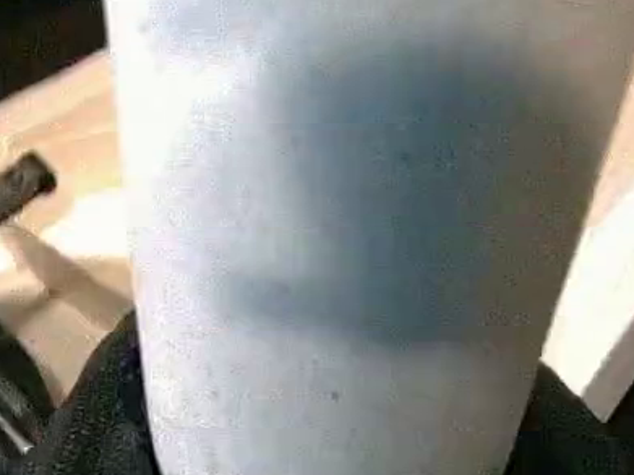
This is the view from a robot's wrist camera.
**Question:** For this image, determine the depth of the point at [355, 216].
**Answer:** Measured from the camera, the point at [355, 216] is 1.8 inches away.

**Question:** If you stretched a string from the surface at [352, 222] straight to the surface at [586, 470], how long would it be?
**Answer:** The surface at [352, 222] and the surface at [586, 470] sit about 1.7 inches from each other.

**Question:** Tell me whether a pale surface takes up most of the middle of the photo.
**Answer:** Yes, a pale whitish-grey surface fills most of the middle.

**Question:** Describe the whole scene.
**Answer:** A pale, tapering object is very close to the camera and blocks most of the view, with a blurry bluish-grey shadow across it. Behind it are sunlit, light tan surfaces that look like wood, with a dark object at the left edge. Black, textured material shows in both lower corners.

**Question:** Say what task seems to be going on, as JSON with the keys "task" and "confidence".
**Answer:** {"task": "unclear; a pale object is held or positioned very close to the camera", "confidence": "low"}

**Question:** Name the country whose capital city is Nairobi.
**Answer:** Nairobi is the capital of Kenya.

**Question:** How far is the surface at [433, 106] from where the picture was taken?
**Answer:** The image puts the surface at [433, 106] at a depth of 1.7 inches.

